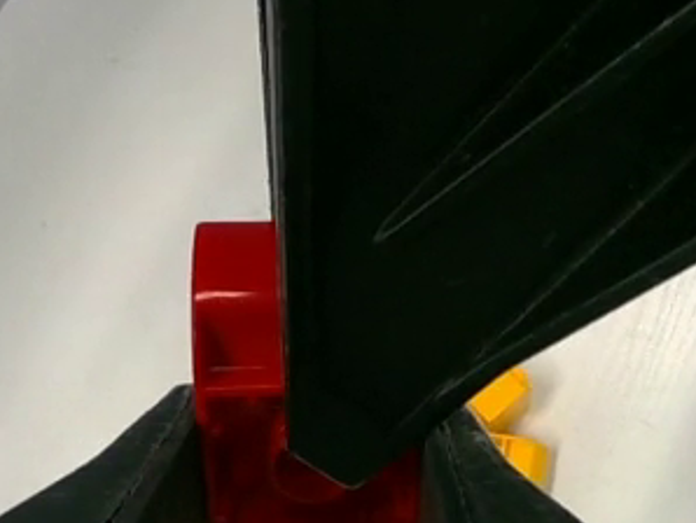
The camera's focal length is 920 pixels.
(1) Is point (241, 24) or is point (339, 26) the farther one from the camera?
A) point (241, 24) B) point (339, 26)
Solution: A
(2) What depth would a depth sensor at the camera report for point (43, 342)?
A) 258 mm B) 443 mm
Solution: B
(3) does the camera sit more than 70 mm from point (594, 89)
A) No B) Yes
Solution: B
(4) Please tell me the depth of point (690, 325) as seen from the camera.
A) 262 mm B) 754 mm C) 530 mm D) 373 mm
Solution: D
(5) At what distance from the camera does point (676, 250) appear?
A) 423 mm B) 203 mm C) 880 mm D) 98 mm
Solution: D
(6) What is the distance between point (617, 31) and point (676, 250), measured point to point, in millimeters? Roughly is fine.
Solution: 25 mm.
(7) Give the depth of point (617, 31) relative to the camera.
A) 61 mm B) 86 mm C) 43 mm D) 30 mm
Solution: B
